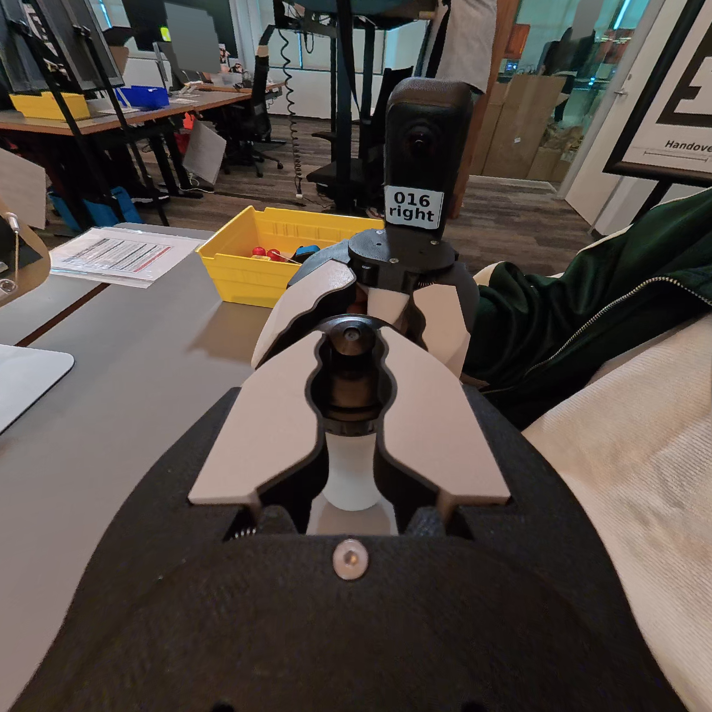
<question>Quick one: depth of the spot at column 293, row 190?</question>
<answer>I'd estimate 123.0 in.</answer>
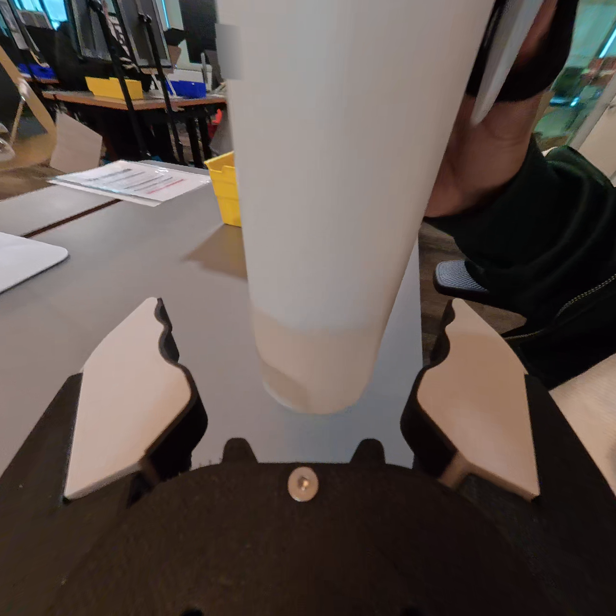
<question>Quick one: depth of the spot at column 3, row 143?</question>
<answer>I'd estimate 10.2 in.</answer>
